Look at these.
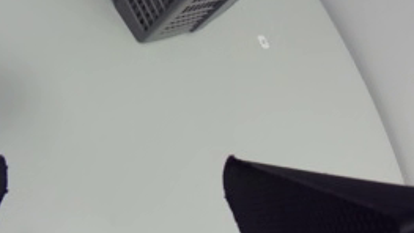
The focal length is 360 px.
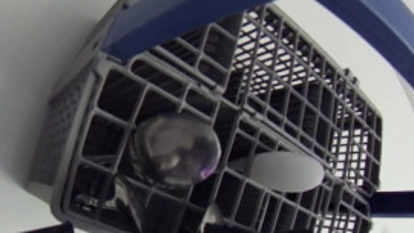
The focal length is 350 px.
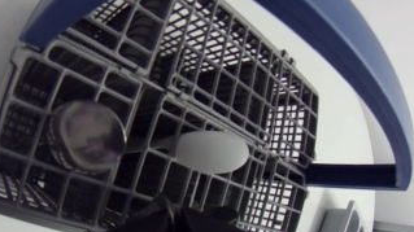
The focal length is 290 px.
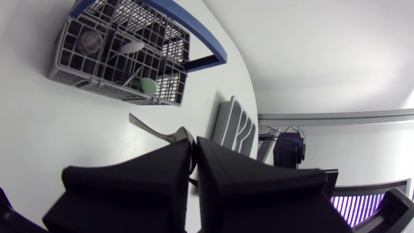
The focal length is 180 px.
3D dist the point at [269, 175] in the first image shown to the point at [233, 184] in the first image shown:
2.0 centimetres
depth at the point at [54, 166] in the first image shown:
22.4 centimetres
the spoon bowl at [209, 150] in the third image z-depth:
13.0 centimetres
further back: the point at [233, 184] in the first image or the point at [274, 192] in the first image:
the point at [233, 184] in the first image
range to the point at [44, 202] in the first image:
21.2 centimetres
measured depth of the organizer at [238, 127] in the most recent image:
67.4 centimetres
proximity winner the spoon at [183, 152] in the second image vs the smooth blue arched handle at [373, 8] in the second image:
the smooth blue arched handle
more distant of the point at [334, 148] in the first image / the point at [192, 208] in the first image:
the point at [334, 148] in the first image
